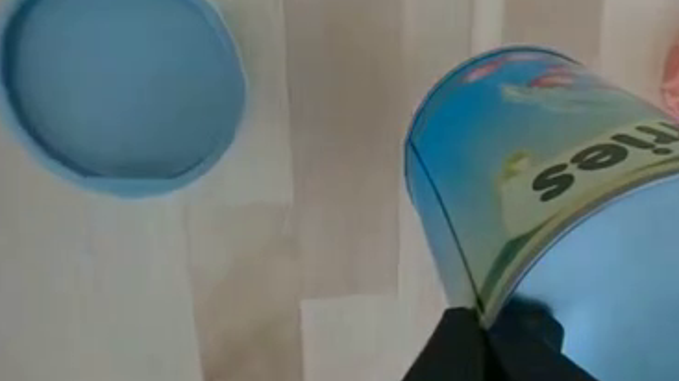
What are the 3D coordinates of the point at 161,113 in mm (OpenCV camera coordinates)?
(-50, -21, 180)

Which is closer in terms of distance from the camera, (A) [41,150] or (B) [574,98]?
(B) [574,98]

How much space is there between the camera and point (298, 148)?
26.6 centimetres

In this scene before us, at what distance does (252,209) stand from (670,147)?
199 millimetres

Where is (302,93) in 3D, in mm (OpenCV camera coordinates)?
(-15, -40, 261)

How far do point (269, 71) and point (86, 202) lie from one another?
94 millimetres

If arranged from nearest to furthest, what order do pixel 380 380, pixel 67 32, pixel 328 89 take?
pixel 67 32, pixel 328 89, pixel 380 380

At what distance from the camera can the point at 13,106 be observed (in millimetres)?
174

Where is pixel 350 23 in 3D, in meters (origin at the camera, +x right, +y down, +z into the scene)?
(0.006, -0.069, 0.255)

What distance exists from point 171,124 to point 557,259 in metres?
0.120

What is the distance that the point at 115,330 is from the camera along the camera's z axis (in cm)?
27.7

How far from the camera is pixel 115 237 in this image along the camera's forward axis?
26.7 centimetres

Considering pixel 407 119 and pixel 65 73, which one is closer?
pixel 65 73

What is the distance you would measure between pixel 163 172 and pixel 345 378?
159mm

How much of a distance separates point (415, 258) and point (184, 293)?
0.351ft

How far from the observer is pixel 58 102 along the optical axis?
0.177 metres

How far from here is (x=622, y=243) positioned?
10.4 centimetres

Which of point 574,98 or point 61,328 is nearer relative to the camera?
point 574,98

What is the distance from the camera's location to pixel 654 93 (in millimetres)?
277

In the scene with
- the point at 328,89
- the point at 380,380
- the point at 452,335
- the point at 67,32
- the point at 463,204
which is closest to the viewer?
the point at 452,335

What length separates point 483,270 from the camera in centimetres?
9.9

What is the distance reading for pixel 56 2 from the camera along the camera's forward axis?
0.171m

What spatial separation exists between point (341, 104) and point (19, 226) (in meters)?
0.142
